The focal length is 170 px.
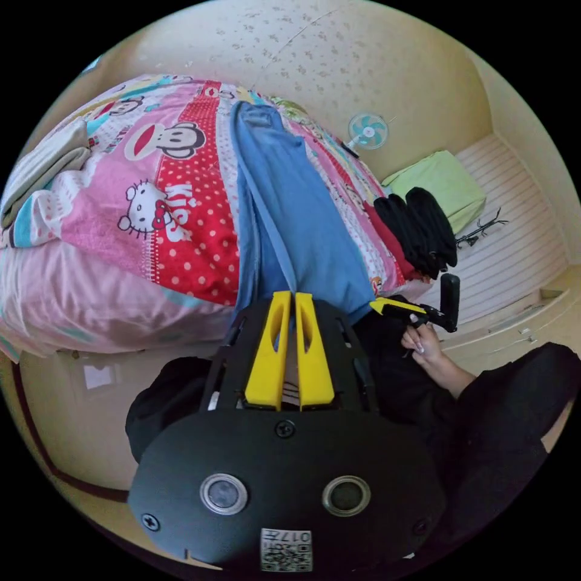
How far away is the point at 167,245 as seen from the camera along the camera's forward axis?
0.442 feet

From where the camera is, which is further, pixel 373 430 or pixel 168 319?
pixel 168 319

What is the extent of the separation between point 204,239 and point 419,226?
23.69 inches

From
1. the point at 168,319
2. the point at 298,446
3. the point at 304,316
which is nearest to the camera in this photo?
the point at 298,446

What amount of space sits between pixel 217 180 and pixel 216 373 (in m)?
0.253

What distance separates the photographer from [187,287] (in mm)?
148

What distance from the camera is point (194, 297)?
15.5 centimetres

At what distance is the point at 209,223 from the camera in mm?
172

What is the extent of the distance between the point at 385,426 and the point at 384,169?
2.244 meters

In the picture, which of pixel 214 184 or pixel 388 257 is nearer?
pixel 214 184

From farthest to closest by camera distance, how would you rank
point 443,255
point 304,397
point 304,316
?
point 443,255 → point 304,316 → point 304,397

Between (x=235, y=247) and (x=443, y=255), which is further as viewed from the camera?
(x=443, y=255)

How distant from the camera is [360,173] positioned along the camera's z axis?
2.691ft

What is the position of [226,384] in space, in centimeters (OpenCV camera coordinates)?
(-2.9, 3.7, 6.3)

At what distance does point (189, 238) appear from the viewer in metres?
0.152

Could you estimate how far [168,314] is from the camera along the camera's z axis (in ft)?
0.485

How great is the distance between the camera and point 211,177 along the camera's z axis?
195 millimetres

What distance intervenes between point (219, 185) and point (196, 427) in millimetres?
265

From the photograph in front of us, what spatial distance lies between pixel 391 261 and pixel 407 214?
19.8 cm

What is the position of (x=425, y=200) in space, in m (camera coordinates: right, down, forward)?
(0.452, -0.330, 0.424)

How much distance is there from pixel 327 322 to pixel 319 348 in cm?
2.0

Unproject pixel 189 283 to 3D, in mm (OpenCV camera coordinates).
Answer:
(-103, -12, 148)

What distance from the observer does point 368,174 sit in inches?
38.23
